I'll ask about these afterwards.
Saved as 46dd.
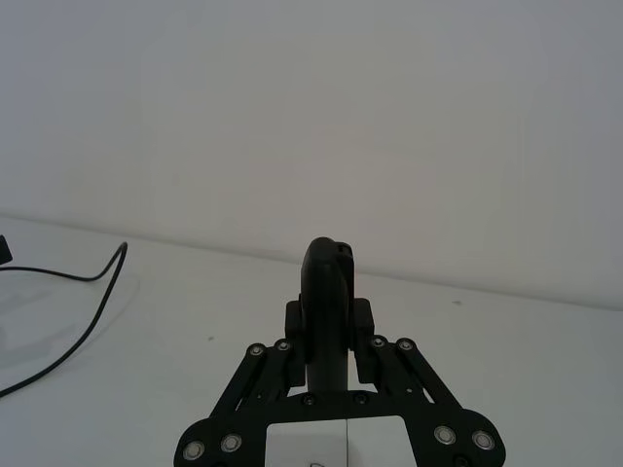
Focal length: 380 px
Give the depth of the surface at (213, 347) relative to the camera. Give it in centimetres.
It's 34.8 cm away.
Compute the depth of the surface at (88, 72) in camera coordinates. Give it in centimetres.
Close to 49.4 cm.
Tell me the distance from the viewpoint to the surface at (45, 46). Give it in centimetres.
Approximately 49.4 cm.
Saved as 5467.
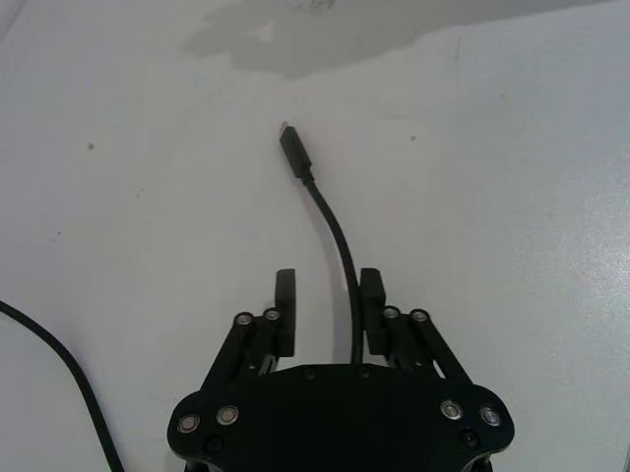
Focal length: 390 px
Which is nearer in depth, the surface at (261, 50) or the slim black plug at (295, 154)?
The slim black plug at (295, 154) is closer.
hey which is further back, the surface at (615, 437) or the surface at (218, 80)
I think the surface at (218, 80).
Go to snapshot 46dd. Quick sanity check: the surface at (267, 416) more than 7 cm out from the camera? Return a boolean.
true
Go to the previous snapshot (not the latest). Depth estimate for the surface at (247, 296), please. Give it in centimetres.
Maybe 42.5 cm.
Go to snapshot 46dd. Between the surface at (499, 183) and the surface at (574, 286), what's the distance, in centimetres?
Roughly 15.4 cm in a straight line.
